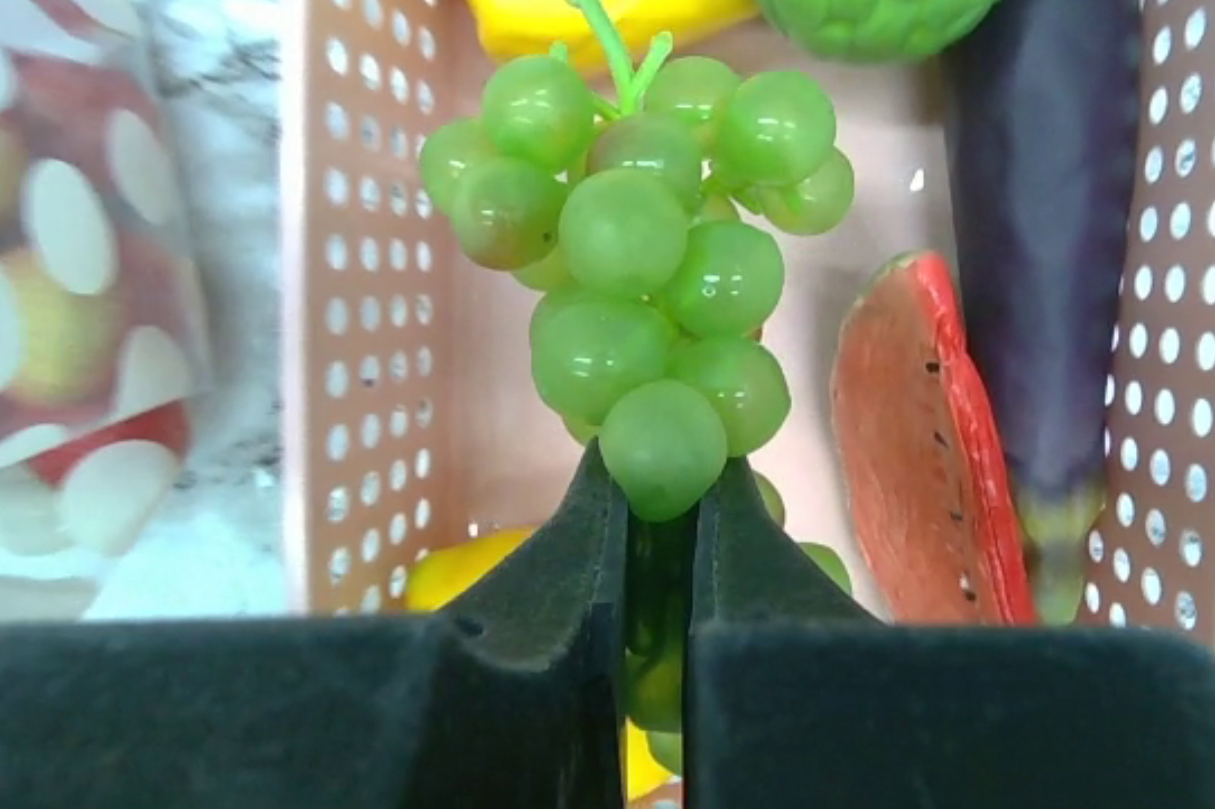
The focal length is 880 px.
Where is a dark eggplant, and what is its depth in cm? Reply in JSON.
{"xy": [1041, 137], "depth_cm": 21.6}
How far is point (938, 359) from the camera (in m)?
0.20
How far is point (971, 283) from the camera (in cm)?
23.2
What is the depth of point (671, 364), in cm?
13.1
